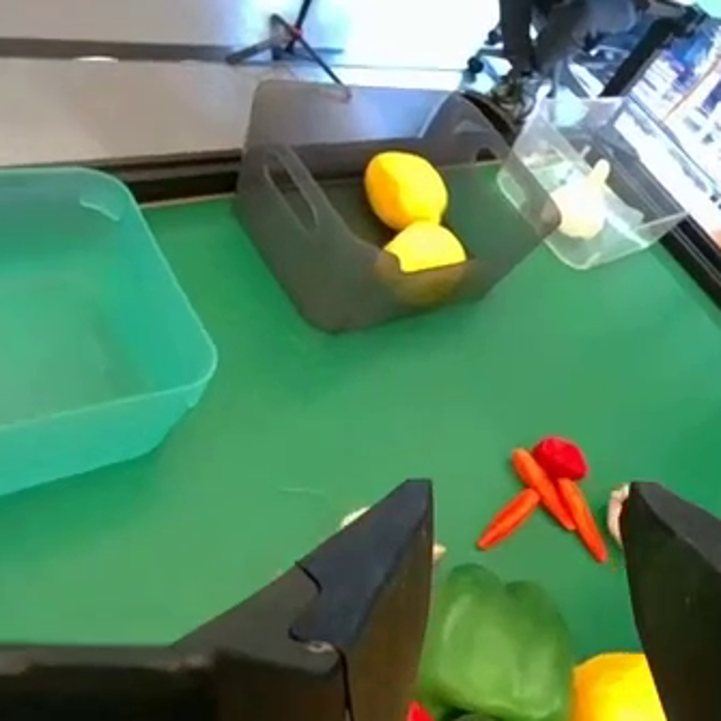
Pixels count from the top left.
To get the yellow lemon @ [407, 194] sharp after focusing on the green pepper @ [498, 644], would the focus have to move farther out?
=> yes
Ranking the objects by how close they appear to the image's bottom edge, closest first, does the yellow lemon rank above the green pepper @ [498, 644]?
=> no
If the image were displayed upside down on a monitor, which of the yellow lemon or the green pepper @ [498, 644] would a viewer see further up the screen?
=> the green pepper
